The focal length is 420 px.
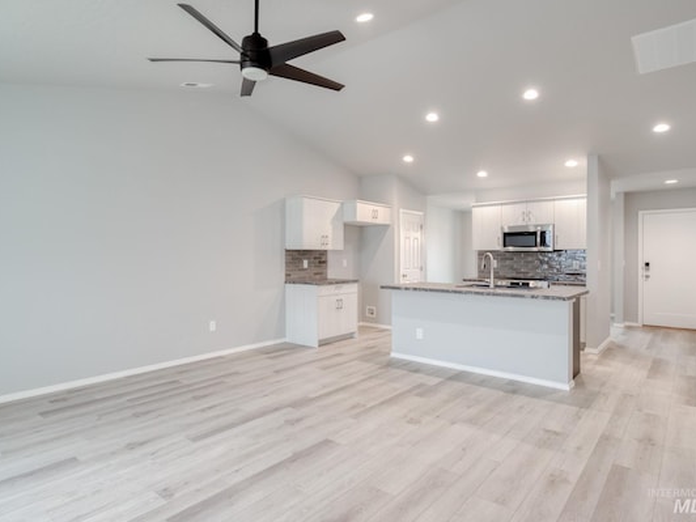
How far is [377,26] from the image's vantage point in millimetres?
3553

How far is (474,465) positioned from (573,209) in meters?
5.25

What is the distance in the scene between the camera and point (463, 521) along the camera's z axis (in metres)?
2.09

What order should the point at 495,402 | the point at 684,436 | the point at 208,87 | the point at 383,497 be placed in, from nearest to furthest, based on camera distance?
the point at 383,497
the point at 684,436
the point at 495,402
the point at 208,87

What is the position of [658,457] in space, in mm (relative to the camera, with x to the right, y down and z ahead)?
(1976, 1252, 2808)

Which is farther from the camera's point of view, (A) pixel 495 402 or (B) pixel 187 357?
(B) pixel 187 357

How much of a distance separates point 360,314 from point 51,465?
551 centimetres

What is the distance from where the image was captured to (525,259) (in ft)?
24.4

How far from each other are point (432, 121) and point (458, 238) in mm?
5676

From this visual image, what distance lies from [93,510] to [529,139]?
5643 mm

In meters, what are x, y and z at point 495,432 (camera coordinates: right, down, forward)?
(1.06, 1.25, 3.13)

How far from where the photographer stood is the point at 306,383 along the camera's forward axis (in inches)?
164

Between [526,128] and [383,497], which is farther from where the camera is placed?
[526,128]

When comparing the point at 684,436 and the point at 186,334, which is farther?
the point at 186,334

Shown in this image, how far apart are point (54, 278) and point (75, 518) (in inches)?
102

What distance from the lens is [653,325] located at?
789 centimetres

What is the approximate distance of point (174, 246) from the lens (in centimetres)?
480

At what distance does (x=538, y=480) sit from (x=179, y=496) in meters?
2.01

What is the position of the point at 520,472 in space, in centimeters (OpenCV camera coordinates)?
(101, 126, 256)

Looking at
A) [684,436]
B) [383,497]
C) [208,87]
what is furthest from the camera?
[208,87]

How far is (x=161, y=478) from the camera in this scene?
2421mm

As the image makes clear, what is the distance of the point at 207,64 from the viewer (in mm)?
3798

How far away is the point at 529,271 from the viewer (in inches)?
291
